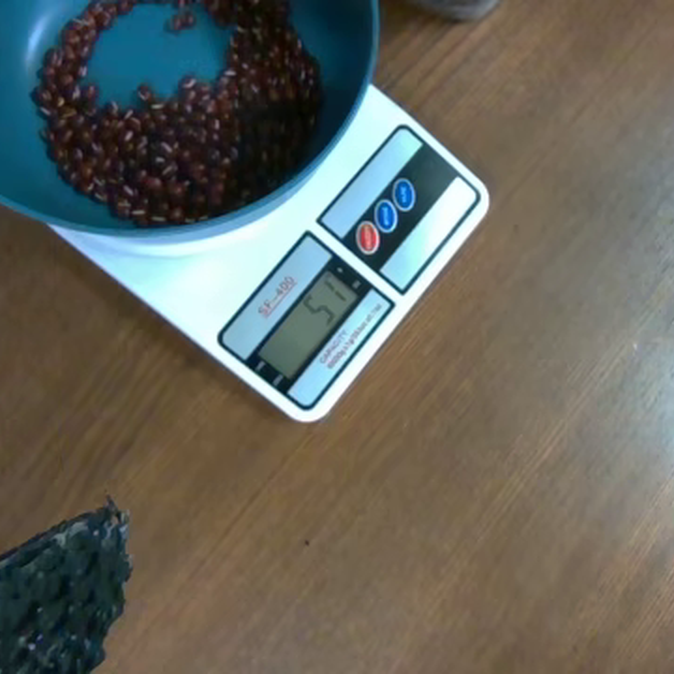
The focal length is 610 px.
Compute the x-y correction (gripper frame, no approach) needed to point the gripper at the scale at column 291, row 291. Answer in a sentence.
The sideways and vertical offset from the gripper's axis to the scale at column 291, row 291 is 6.0 centimeters left and 3.5 centimeters down.
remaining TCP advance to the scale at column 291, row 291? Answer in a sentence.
The forward offset of the scale at column 291, row 291 from the gripper's fingertips along the tool axis is 19.8 centimeters.
